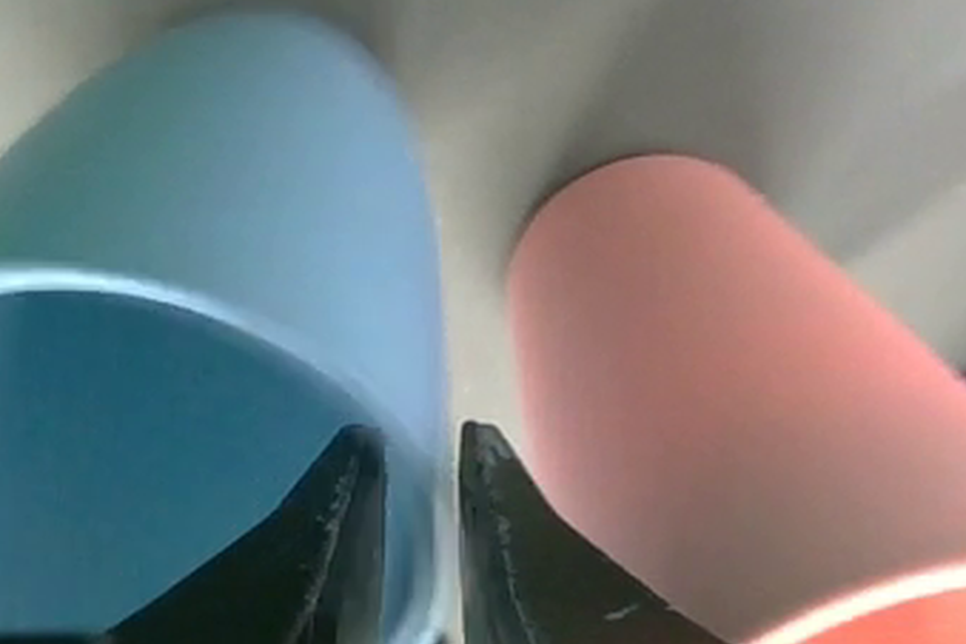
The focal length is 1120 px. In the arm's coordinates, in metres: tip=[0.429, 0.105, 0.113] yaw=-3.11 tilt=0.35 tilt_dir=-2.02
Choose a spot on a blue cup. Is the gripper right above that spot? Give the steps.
Blue cup: pixel (183, 286)
Where the gripper would land: (417, 446)
Offset right in the image ≈ -0.027 m
Offset up in the image ≈ 0.037 m
Image right, in the arm's axes = (cos(yaw), sin(yaw)) = (cos(-3.11), sin(-3.11)) = (-1.000, -0.032)
Image up, in the arm's axes = (-sin(yaw), cos(yaw)) = (0.032, -1.000)
Move = offset right · image right + offset up · image up = -0.027 · (-1.000, -0.032) + 0.037 · (0.032, -1.000) = (0.028, -0.036) m
Target = tip + move = (0.429, 0.105) + (0.028, -0.036) = (0.457, 0.069) m
Distance to move = √(0.028² + (-0.036)²) = 0.046 m
Lined up (within 0.02 m)? 0.046 ≥ 0.02, so no
